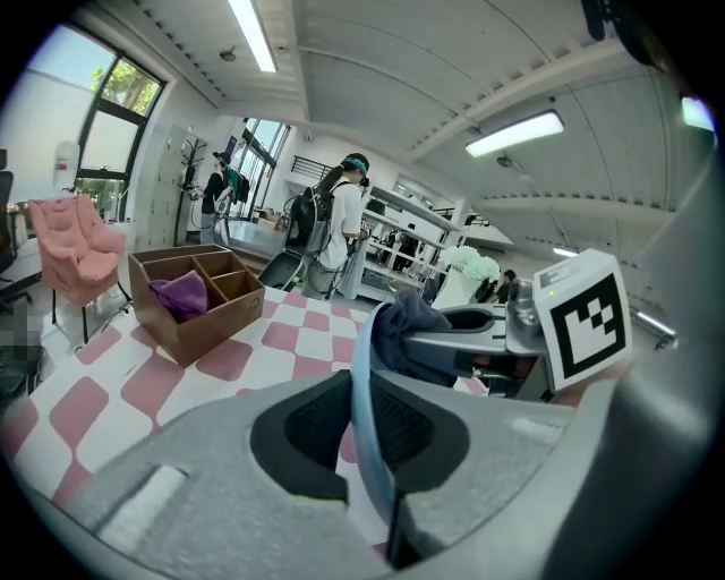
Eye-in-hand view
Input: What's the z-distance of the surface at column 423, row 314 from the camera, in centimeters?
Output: 16.2 centimeters.
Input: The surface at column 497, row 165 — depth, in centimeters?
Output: 178.9 centimeters.
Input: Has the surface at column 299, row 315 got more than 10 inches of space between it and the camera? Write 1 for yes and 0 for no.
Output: 1
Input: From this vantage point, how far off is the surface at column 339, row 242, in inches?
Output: 43.8 inches.
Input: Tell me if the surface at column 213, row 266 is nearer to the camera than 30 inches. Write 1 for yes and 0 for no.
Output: 1
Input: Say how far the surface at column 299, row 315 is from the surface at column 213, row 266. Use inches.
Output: 8.7 inches.
